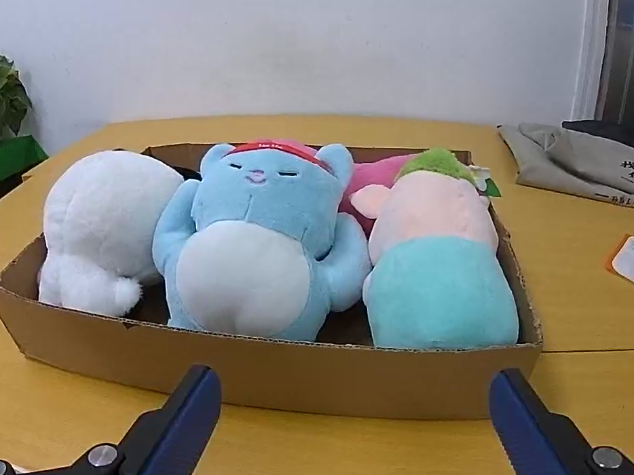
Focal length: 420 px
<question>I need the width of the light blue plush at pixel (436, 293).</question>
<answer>8.8 centimetres</answer>
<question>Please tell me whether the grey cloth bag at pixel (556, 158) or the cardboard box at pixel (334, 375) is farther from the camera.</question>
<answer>the grey cloth bag</answer>
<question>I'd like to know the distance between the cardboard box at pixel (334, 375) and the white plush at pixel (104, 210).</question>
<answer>20.7 centimetres</answer>
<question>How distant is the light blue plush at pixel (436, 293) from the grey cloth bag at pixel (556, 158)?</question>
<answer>53.3 centimetres</answer>
